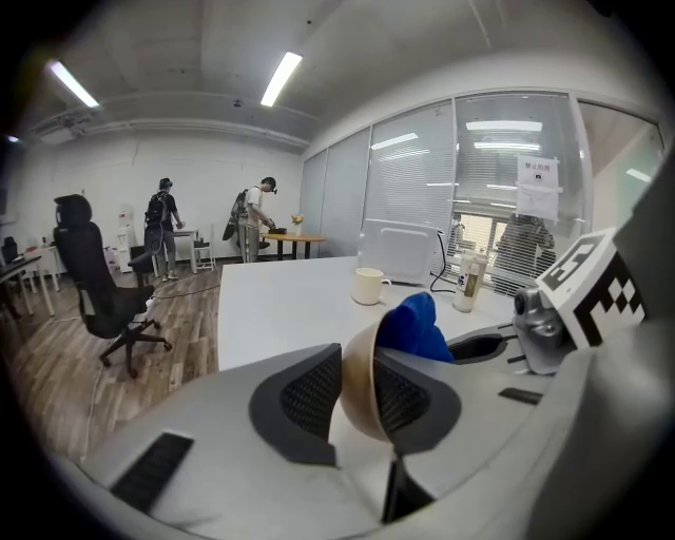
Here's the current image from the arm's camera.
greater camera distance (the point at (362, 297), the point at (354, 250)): point at (354, 250)
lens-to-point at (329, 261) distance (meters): 0.9
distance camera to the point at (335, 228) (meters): 2.5
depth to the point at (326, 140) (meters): 2.6
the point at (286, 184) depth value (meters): 3.2
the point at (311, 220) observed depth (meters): 3.0
